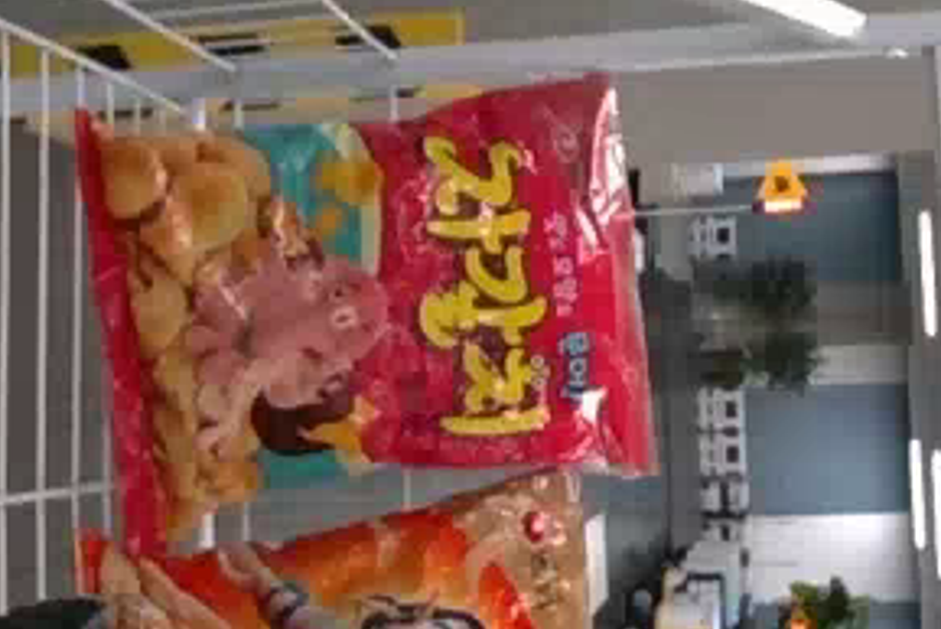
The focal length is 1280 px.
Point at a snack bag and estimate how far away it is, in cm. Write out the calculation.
Location: (330, 298)
Edges: (106, 332), (632, 265)
Apparent size = sqrt((632 - 106)**2 + (332 - 265)**2) = 530 px
Physical size ~ 21.5 cm
Distance from the camera = focal length * physical size / apparent size = 1280 * 21.5 / 530 = 51.9 cm
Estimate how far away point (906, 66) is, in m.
1.683
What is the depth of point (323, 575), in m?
0.508
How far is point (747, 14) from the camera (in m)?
0.497
